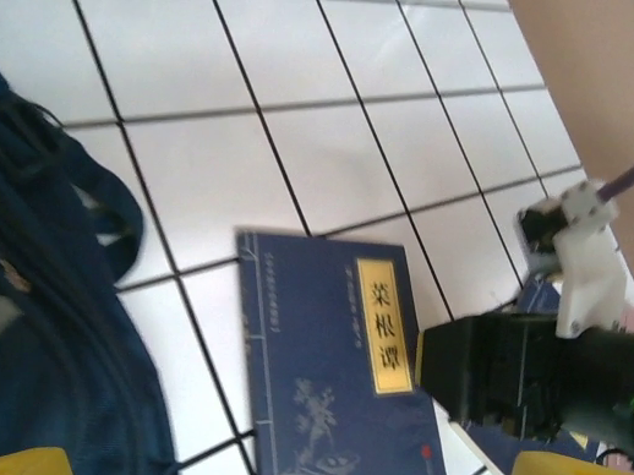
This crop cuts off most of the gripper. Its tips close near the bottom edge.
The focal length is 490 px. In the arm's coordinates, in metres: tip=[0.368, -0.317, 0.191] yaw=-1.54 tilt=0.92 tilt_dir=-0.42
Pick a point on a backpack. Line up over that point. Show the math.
Backpack: at (6, 306)
Where the gripper would land: (149, 469)
Error right in the image: about -0.058 m
Error up in the image: about 0.056 m
Image right, in the arm's axes = (cos(yaw), sin(yaw)) = (cos(-1.54), sin(-1.54)) = (0.031, -1.000)
Image up, in the arm's axes = (-sin(yaw), cos(yaw)) = (1.000, 0.031)
Move = error right * image right + error up * image up = -0.058 * (0.031, -1.000) + 0.056 * (1.000, 0.031) = (0.054, 0.060) m
New position = tip + move = (0.368, -0.317) + (0.054, 0.060) = (0.422, -0.257) m
Distance to move = sqrt(0.054^2 + 0.060^2) = 0.081 m
Lined up before the move (within 0.02 m)? 0.081 >= 0.02, so no
